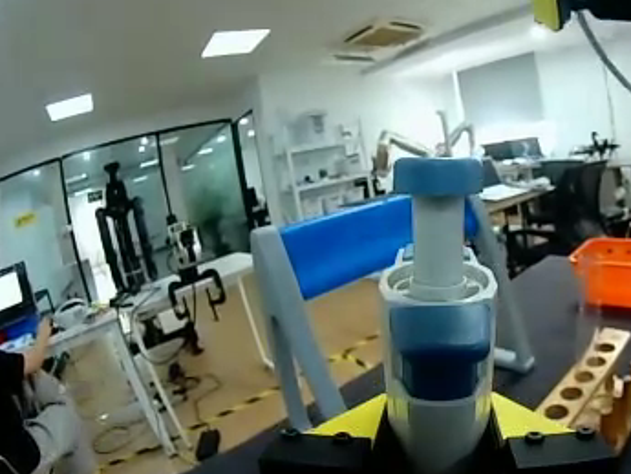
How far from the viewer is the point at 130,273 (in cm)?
284.6

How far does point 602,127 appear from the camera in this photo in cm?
407.1

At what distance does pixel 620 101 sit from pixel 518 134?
70.62 inches

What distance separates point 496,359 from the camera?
0.490 metres

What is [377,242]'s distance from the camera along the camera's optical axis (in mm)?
391

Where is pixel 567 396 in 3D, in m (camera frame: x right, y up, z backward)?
(0.220, -0.148, -0.276)

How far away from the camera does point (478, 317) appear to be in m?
0.090

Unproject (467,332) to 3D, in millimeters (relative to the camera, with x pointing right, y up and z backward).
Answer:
(37, -24, -90)

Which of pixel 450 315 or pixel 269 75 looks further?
pixel 269 75

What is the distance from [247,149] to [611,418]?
634.4 cm

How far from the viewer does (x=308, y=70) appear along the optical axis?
5.250 meters

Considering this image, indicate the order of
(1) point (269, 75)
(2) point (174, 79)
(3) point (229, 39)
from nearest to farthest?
(3) point (229, 39)
(2) point (174, 79)
(1) point (269, 75)

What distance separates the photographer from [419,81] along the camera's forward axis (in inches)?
238.80

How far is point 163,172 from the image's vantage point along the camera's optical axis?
566.9cm

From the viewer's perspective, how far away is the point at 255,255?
0.357m

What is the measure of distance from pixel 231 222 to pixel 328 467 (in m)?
6.355

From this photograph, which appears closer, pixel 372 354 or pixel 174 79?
pixel 372 354

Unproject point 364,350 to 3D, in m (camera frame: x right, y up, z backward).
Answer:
(0.286, -0.699, -2.320)

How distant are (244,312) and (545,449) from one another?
378.3cm

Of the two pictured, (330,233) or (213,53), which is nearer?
(330,233)

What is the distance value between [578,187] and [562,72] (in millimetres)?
3838

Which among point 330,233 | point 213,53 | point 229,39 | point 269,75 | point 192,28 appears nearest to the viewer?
point 330,233

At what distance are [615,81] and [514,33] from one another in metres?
1.563
